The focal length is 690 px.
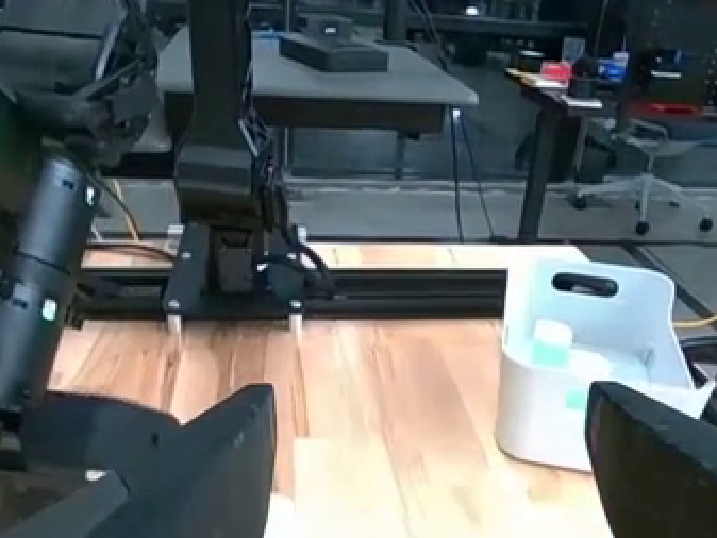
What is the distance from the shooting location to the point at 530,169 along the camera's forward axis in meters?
2.655

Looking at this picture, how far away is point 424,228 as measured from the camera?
3238mm

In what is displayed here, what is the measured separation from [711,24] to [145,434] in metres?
2.314

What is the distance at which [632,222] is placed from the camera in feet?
11.396

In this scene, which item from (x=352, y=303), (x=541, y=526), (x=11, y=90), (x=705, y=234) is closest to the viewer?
(x=11, y=90)

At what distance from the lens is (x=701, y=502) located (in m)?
0.073

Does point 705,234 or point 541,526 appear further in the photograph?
point 705,234

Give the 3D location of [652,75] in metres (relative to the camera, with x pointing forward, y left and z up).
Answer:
(2.165, -0.926, 0.610)

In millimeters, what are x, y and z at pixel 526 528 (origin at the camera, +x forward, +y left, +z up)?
(417, -104, -160)

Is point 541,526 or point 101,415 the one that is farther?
point 541,526

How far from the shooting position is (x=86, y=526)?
6.2 centimetres

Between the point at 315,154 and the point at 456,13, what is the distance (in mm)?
1000

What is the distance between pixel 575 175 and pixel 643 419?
144.18 inches

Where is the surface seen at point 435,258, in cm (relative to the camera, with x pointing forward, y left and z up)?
(77.9, -8.7, 1.2)

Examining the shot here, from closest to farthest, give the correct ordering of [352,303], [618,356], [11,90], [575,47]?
1. [11,90]
2. [618,356]
3. [352,303]
4. [575,47]

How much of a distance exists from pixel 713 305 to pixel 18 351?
2899 mm

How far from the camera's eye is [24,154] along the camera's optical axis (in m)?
0.251

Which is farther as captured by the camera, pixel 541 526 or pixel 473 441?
pixel 473 441

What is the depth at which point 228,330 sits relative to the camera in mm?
617

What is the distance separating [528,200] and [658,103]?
0.645 meters

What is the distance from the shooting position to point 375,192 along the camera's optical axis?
3.632m

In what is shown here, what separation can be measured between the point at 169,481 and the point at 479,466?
42.7 cm

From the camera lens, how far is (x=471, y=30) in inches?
133.84
